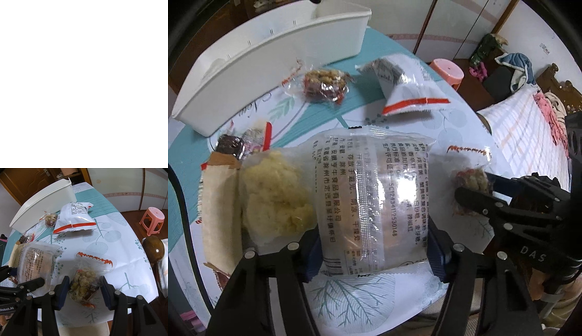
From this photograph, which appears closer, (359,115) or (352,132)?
(352,132)

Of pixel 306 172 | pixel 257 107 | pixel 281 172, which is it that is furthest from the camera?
pixel 257 107

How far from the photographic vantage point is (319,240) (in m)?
0.08

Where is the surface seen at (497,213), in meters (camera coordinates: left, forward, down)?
(-0.093, 0.090, 0.028)

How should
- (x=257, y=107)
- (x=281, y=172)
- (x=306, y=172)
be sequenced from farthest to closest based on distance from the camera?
1. (x=257, y=107)
2. (x=306, y=172)
3. (x=281, y=172)

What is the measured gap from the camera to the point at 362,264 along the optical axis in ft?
0.27

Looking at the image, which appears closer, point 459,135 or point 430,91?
point 430,91

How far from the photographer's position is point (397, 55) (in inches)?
5.40

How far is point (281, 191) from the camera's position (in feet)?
0.36

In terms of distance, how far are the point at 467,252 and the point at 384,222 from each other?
0.160ft

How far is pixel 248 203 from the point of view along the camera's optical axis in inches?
4.03

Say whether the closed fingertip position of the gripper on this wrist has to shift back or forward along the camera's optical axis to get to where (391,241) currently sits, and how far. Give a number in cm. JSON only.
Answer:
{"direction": "back", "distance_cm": 4.6}

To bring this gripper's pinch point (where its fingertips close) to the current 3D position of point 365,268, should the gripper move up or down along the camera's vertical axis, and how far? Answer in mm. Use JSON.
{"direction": "down", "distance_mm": 20}

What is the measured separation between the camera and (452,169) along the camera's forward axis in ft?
0.54

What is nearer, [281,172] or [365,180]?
[365,180]

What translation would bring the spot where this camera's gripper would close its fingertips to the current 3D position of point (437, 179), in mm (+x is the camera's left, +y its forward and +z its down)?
(-70, 34, -30)

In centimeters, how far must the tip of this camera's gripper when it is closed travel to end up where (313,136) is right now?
10.5

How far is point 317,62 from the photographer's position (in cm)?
17.6

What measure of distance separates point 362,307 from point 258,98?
290 mm

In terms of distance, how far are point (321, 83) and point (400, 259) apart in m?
0.18

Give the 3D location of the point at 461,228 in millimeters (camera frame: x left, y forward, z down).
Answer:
(-96, 150, 58)

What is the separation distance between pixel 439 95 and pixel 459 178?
9.6cm

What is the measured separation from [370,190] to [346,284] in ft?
0.35

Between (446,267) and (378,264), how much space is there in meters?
0.04

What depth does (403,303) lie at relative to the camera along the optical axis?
0.397ft

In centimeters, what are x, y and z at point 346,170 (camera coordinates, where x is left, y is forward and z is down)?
(1.4, 8.2, -0.3)

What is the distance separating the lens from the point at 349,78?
163 mm
